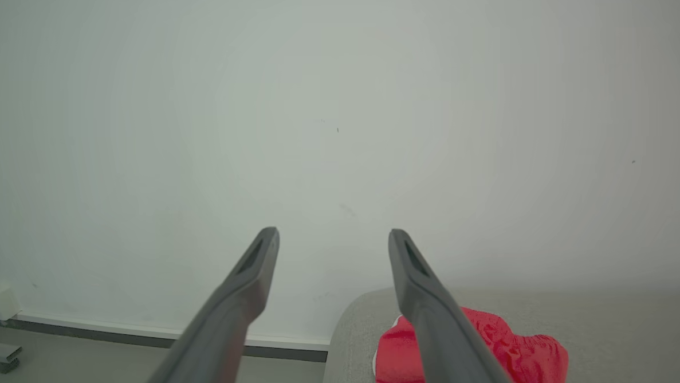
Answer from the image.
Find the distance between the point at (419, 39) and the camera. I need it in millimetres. 489 millimetres
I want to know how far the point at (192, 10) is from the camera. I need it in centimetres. 51.2 centimetres
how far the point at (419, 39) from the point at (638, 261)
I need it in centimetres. 62.1 centimetres
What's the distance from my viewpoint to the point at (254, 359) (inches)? 28.2 inches
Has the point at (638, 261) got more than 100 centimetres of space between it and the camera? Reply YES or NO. NO
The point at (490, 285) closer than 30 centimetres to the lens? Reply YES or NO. NO
